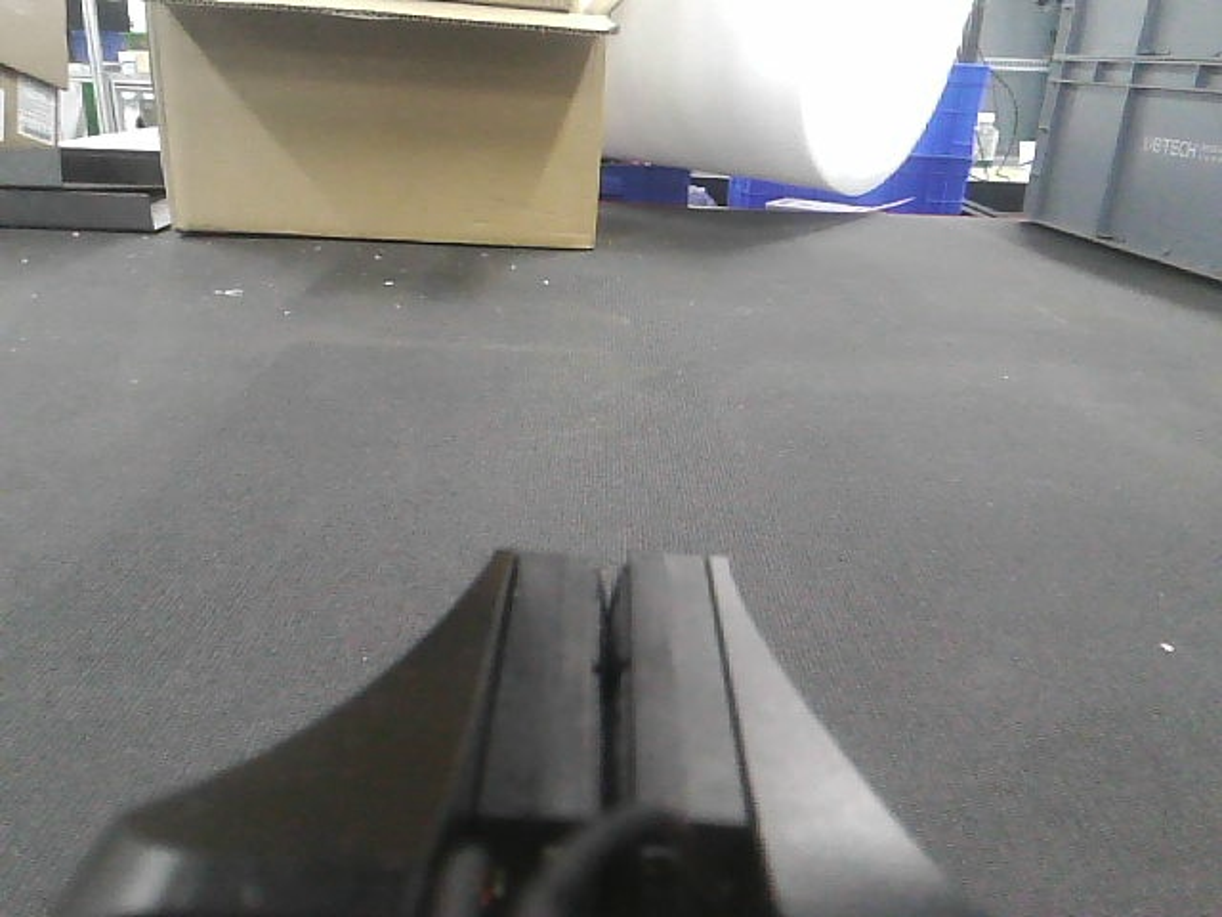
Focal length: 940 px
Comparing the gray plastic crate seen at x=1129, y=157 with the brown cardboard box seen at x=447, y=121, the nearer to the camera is the brown cardboard box.
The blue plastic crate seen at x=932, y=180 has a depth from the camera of 61 inches.
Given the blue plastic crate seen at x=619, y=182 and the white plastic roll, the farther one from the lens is the blue plastic crate.
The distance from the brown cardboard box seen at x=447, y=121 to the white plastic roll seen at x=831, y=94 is 17 inches.
